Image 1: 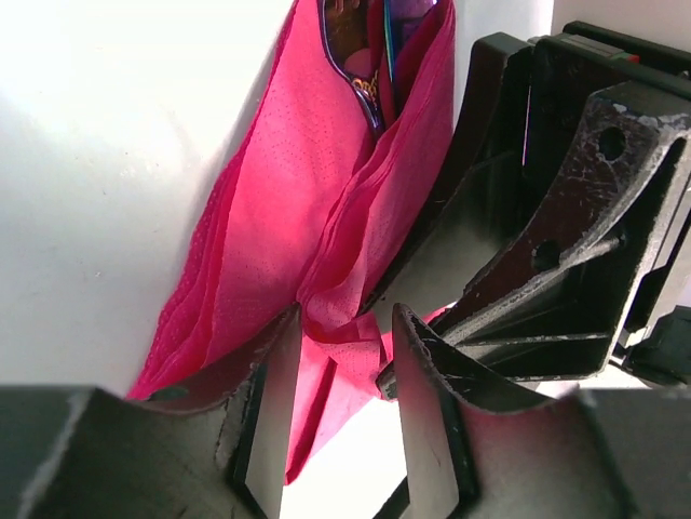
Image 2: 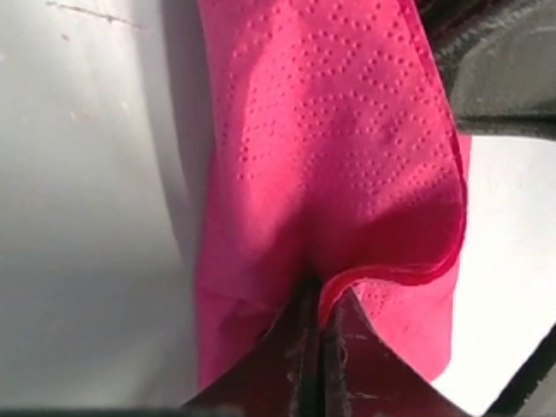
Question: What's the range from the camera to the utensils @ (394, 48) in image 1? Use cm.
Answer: 14.1

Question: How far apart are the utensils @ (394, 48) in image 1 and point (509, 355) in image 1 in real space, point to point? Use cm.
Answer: 11.5

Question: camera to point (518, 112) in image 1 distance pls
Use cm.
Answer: 14.4

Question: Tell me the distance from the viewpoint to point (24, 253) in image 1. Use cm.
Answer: 8.8

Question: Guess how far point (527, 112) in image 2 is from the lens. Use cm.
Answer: 12.1

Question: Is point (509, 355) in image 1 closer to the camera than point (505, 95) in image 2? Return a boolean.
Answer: False

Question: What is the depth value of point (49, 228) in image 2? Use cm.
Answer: 10.5

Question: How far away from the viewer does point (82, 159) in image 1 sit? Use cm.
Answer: 9.0

